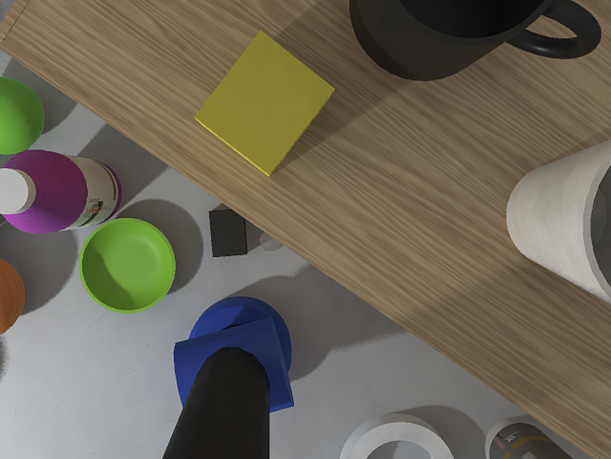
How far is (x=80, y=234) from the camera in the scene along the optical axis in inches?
22.88

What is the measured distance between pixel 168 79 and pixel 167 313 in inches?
12.36

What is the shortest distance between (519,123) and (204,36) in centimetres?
17.8

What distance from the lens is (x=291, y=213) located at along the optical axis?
33.5 centimetres

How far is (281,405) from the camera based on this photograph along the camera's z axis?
18.95 inches

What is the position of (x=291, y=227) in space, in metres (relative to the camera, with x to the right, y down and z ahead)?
(-0.008, -0.001, 0.336)

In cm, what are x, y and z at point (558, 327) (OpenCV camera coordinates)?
(14.2, 5.5, 34.7)

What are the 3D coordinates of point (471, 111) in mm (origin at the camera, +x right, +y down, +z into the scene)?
(91, -65, 338)

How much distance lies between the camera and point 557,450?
536mm

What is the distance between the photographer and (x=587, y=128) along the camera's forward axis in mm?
342

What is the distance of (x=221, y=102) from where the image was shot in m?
0.295

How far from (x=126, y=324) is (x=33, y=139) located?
0.192 metres

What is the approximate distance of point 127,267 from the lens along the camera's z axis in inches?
22.89

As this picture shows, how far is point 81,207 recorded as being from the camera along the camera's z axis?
46.4cm

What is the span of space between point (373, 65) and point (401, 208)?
79 mm

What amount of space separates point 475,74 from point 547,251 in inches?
4.34

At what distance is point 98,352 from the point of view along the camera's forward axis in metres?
0.588
